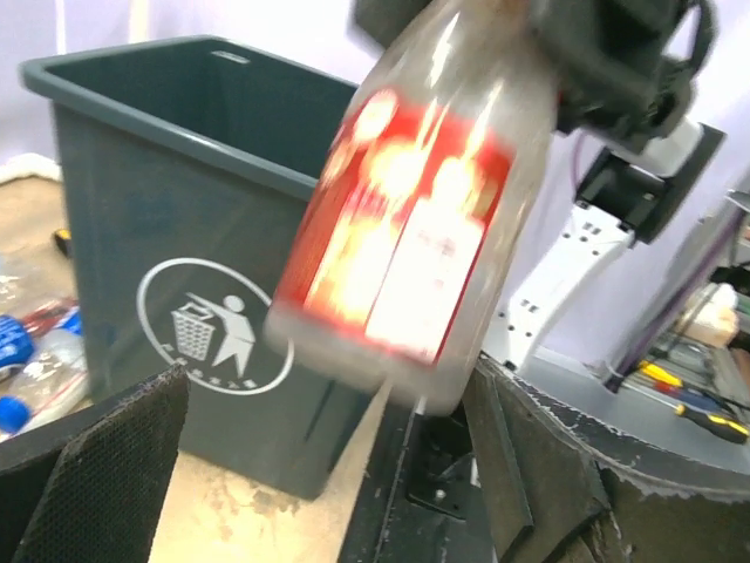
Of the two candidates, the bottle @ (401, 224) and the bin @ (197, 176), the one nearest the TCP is the bottle.
